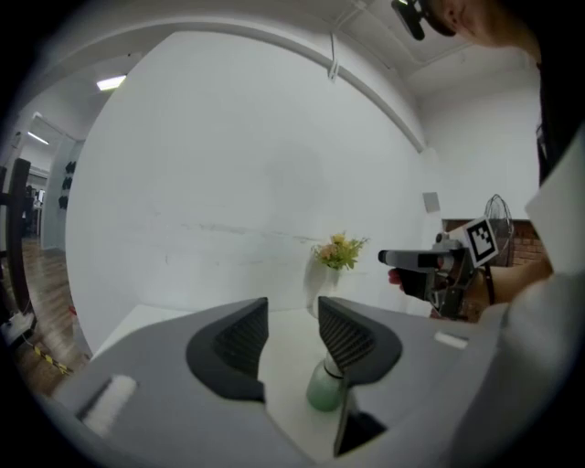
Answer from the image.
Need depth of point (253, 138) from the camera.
16.6 inches
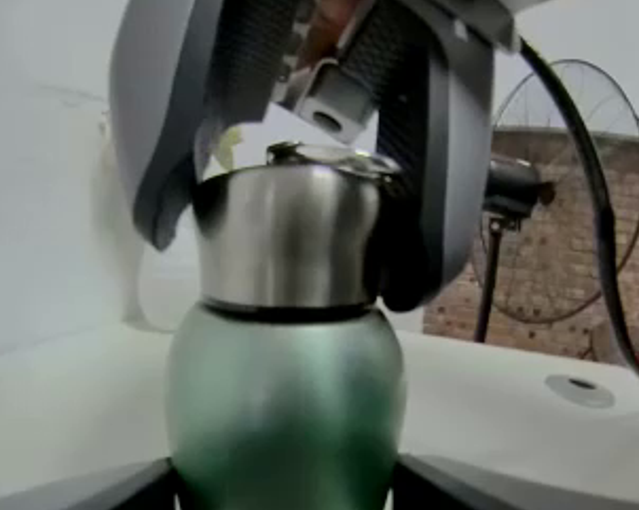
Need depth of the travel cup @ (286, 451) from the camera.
2.8 inches
